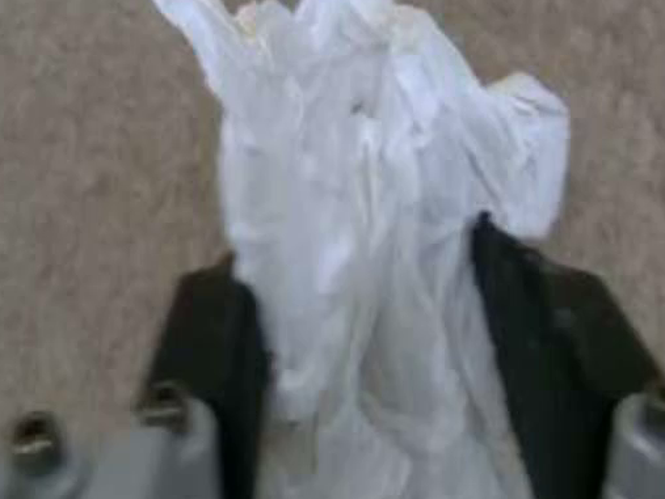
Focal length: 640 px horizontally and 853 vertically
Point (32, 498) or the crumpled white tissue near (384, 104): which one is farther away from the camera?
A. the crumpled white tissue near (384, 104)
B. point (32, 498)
A.

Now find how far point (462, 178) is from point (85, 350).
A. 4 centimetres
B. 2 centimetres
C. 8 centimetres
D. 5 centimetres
C.

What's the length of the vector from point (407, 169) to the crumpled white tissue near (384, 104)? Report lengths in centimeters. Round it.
1 centimetre

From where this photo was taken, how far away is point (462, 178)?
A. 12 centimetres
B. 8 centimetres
A.

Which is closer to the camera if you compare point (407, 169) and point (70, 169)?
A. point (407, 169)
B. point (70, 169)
A.

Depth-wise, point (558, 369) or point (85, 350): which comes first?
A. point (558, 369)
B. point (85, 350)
A.

